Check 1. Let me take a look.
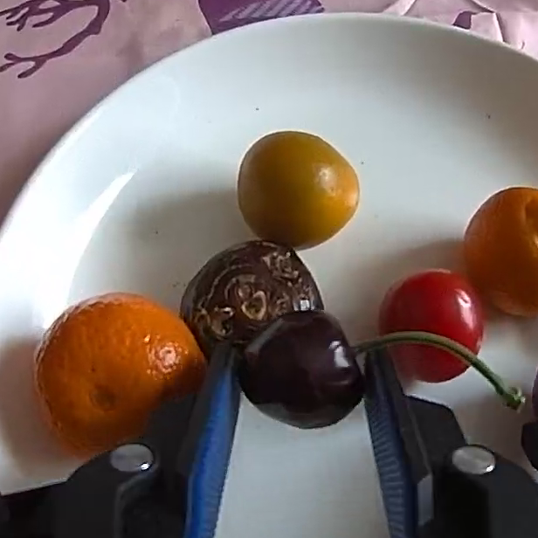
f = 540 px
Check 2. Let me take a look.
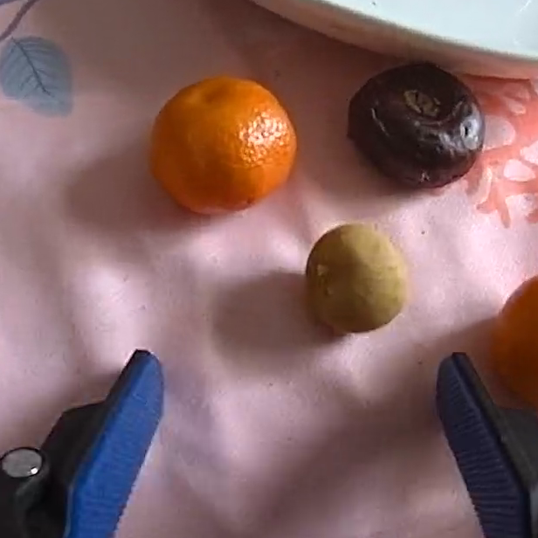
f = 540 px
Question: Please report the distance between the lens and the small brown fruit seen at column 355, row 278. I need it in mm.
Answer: ~119 millimetres.

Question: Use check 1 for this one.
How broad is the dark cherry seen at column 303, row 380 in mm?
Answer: ~25 millimetres.

